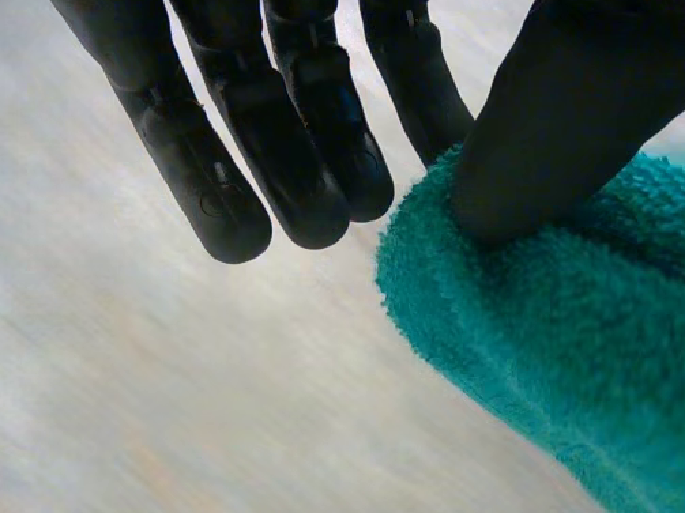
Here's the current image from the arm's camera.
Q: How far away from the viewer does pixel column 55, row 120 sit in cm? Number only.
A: 78.6
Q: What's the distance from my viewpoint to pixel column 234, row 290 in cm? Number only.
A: 66.6
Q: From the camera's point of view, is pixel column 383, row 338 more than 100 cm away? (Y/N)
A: N
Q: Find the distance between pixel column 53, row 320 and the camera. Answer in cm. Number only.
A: 66.7
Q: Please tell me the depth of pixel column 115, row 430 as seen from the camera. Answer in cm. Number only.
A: 60.9
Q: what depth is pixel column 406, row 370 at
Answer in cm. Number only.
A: 61.6
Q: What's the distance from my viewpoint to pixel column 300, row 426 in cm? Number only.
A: 59.7
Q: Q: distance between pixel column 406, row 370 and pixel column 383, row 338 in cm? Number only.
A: 4.7
